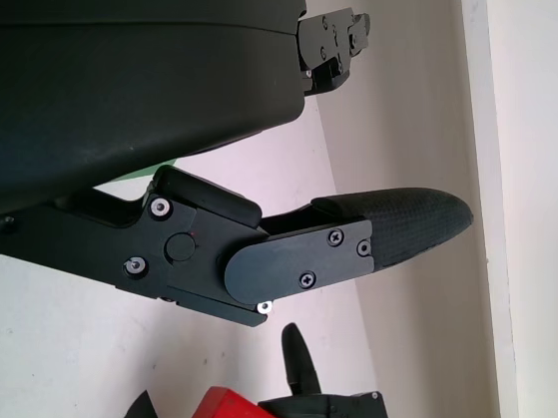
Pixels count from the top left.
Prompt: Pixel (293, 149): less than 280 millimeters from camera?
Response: Nope.

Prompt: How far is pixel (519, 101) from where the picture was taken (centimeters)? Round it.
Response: Approx. 51 centimeters.

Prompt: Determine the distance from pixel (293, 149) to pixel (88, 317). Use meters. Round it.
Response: Approx. 0.33 meters.

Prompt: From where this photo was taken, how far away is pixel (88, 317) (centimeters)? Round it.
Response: Approx. 19 centimeters.

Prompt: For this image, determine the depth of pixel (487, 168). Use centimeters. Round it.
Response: Approx. 51 centimeters.

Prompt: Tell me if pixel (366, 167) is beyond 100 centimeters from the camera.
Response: Nope.

